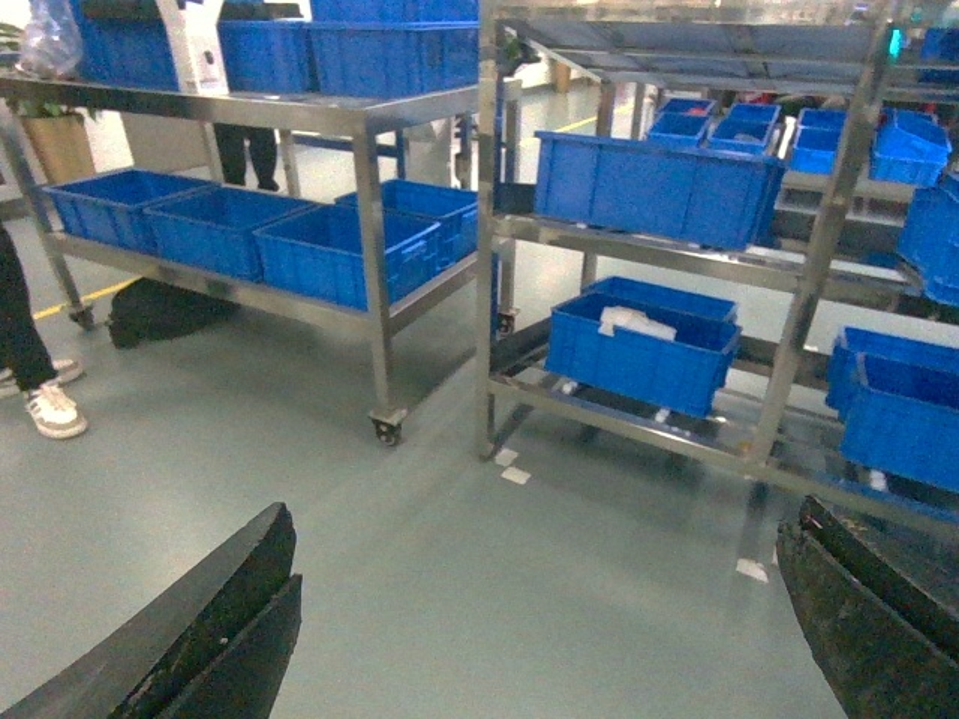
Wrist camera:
In the real world, the longest dimension of the large dark blue ribbed crate located at (697, 195) is about 0.5m.
The large dark blue ribbed crate located at (697, 195) has a depth from the camera of 1.2m.
